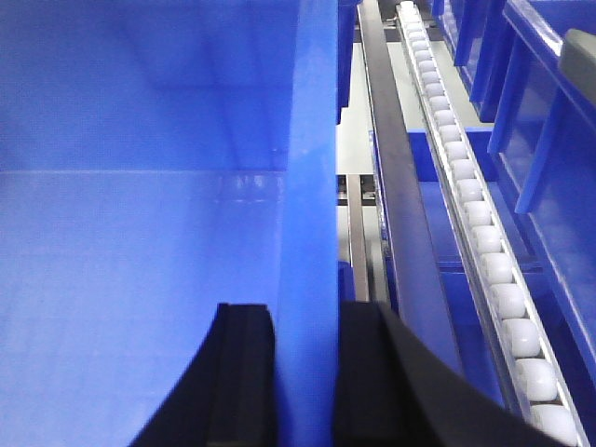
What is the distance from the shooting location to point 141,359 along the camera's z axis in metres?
0.269

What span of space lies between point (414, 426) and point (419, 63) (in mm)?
744

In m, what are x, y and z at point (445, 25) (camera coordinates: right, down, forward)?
(0.252, -0.319, 0.804)

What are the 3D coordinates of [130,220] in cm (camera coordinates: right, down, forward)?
(-11.4, 0.7, 31.5)

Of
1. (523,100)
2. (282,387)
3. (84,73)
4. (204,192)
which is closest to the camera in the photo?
(282,387)

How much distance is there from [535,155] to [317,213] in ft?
1.104

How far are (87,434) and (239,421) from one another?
0.739 feet

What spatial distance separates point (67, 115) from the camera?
29.3 centimetres

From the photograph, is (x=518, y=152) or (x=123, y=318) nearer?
(x=123, y=318)

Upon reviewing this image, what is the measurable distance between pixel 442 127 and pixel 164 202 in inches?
16.33

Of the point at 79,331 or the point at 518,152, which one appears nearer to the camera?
the point at 79,331

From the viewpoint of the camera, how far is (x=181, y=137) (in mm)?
308

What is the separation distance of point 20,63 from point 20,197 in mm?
113

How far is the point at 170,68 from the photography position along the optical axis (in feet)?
0.850

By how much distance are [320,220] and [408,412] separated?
0.244 ft

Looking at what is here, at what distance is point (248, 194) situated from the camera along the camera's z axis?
0.327 m

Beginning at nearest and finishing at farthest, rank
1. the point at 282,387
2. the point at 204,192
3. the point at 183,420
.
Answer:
the point at 183,420, the point at 282,387, the point at 204,192

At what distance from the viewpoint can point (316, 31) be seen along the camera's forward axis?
21.0 cm

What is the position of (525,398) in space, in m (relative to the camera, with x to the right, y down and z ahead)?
(0.169, 0.141, 0.349)

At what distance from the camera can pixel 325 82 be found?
0.189 meters

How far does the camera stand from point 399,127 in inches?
20.69

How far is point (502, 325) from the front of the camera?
1.283 ft

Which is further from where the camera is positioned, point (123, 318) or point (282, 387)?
point (123, 318)
